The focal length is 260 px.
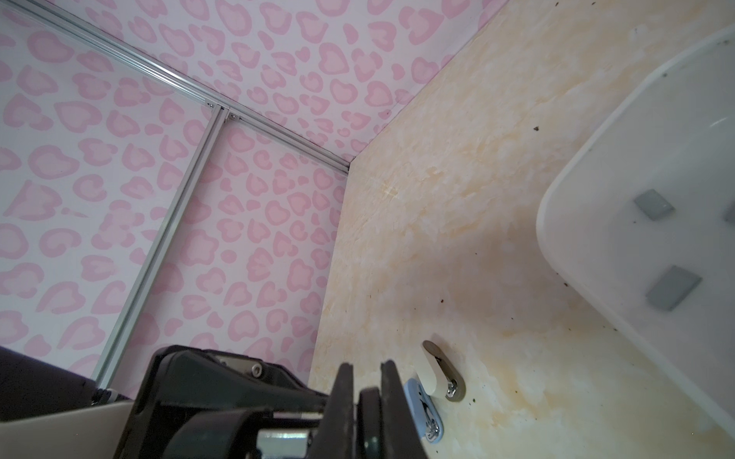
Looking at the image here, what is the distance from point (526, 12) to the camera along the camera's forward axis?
1.238 feet

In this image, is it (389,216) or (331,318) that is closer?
(389,216)

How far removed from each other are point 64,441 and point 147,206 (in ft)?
2.150

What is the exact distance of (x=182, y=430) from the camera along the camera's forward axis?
3.21 inches

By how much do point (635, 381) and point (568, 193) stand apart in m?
0.129

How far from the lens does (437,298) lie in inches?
13.95

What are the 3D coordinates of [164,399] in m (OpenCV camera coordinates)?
(-0.091, 0.071, 0.115)

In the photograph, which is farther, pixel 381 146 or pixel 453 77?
pixel 381 146

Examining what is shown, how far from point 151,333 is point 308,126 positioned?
0.626 metres

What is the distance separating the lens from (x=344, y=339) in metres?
0.534

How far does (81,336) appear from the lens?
507 millimetres

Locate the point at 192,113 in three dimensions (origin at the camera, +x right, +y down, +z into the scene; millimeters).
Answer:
(-480, -299, 706)

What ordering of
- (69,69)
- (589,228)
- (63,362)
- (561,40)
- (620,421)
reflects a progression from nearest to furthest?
(620,421) → (589,228) → (561,40) → (63,362) → (69,69)

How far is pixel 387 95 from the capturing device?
0.646 metres

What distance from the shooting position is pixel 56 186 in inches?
21.06

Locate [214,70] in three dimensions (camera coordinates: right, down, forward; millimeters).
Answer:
(-397, -386, 668)

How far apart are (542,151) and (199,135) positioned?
787mm

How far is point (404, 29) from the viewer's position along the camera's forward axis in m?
0.511

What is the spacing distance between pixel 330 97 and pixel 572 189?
24.47 inches

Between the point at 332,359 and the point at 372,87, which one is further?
the point at 372,87

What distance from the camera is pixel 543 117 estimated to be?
0.987ft

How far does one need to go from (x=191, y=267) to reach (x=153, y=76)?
1.565 feet

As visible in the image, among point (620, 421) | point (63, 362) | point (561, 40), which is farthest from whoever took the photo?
point (63, 362)
